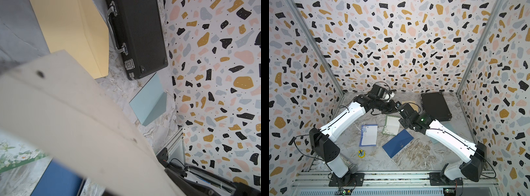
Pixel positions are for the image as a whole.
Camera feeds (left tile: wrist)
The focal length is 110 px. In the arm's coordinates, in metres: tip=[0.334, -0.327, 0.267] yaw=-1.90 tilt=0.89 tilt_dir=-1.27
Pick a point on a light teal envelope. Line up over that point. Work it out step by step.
Light teal envelope: pixel (150, 100)
Going straight down, the gripper lands at: (66, 124)
Error right in the picture ≈ 0.321 m
Error up in the picture ≈ 0.061 m
Picture right, in the arm's axes = (cos(yaw), sin(yaw)) = (cos(-1.90), sin(-1.90)) = (-0.323, -0.946)
Picture up, in the arm's axes = (-sin(yaw), cos(yaw)) = (0.946, -0.323)
Move = error right * picture right + error up * picture up = 0.321 * (-0.323, -0.946) + 0.061 * (0.946, -0.323) = (-0.046, -0.323) m
Goal = tip + move = (0.334, -0.327) + (-0.046, -0.323) = (0.288, -0.650) m
Length of the move = sqrt((-0.046)^2 + (-0.323)^2) = 0.326 m
Lined up already (within 0.02 m)? 0.326 >= 0.02, so no
